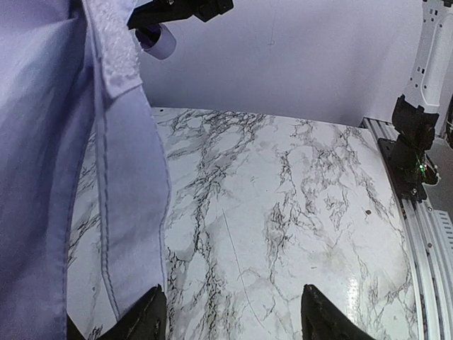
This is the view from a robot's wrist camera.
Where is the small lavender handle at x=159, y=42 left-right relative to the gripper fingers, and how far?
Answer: Left 0.07 m
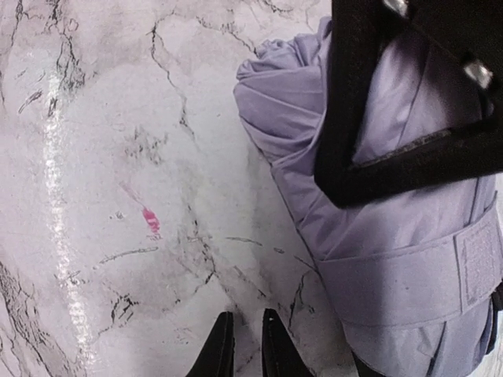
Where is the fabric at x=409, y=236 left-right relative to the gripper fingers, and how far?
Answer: Right 0.05 m
